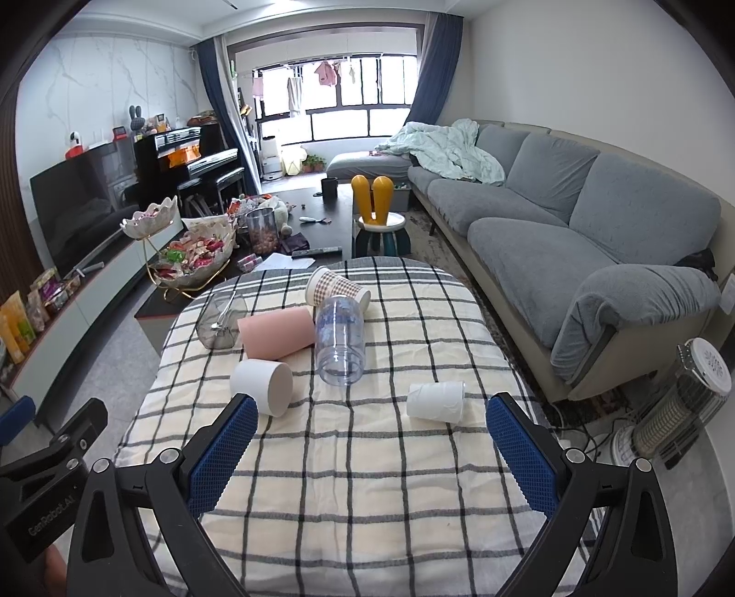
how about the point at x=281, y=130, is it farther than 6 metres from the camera no
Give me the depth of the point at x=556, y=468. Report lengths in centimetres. 5.8 centimetres
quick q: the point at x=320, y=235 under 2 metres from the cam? yes
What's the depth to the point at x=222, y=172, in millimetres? 2463 millimetres
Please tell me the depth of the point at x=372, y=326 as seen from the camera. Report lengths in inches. 18.1 inches
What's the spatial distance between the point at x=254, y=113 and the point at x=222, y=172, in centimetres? 186.3 centimetres
